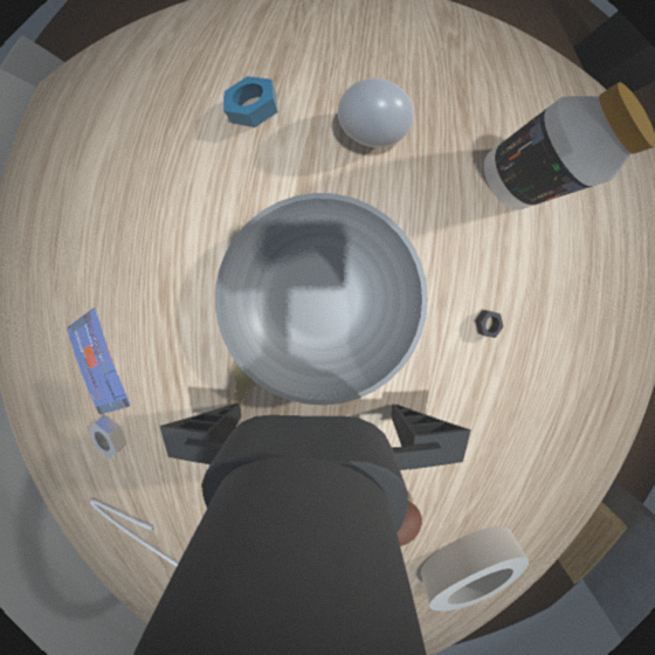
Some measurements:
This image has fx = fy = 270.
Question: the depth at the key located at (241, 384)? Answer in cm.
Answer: around 16.1cm

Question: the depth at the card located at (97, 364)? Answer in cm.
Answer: around 16.6cm

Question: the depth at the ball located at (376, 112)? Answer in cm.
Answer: around 10.0cm

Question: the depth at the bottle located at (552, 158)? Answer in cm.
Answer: around 7.7cm

